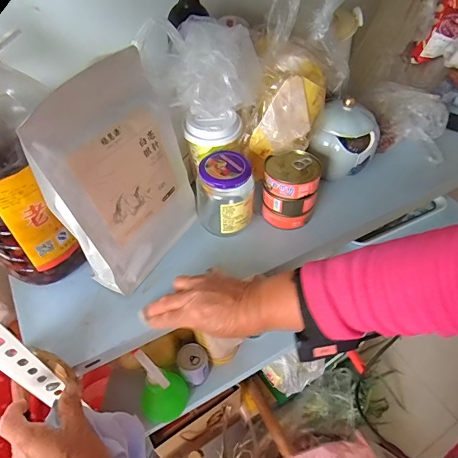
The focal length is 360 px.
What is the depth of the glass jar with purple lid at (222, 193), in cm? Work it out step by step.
Edge pixels: (225, 150), (225, 236)
Real span ≈ 12.5 cm
Span in the image = 236 - 150 = 86 px
Depth = focal length * real span / span in the image = 360 * 12.5 / 86 = 52.3 cm
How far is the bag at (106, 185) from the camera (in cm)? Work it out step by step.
Edge pixels: (66, 80), (161, 259)
Real span ≈ 25.8 cm
Span in the image = sqrt((161 - 66)^2 + (259 - 80)^2) = 203 px
Depth = focal length * real span / span in the image = 360 * 25.8 / 203 = 45.8 cm
